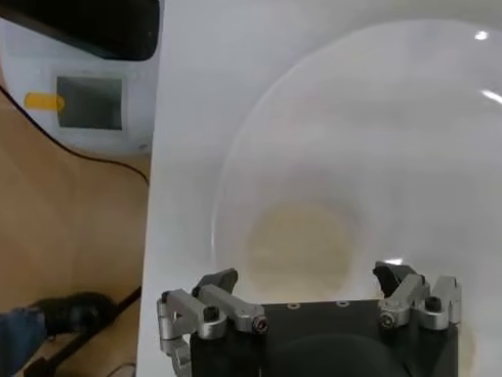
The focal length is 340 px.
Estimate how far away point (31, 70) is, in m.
0.80
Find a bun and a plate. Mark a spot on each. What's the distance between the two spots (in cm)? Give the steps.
Bun: pixel (298, 241), depth ≈ 26.6 cm
Plate: pixel (492, 133), depth ≈ 25.9 cm
Difference across the image ≈ 17.1 cm
Depth difference = 26.6 - 25.9 = 0.7 cm
Total distance = √(difference across the image² + depth difference²) = √(17.1² + 0.7²) = 17.1 cm
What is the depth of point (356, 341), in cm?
13.4
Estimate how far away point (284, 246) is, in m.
0.27
